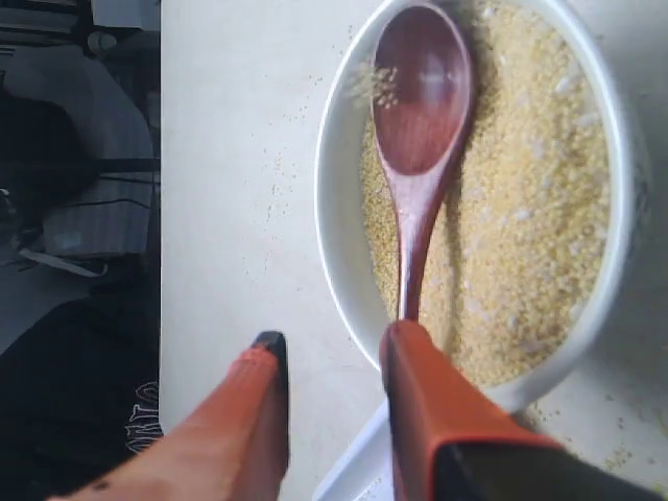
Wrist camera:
up-down alignment to the wooden spoon at (421,122), tool frame: up by 0.049 m
the wooden spoon at (421,122) approach depth from fingertips: 0.060 m
required lateral move for the wooden spoon at (421,122): right
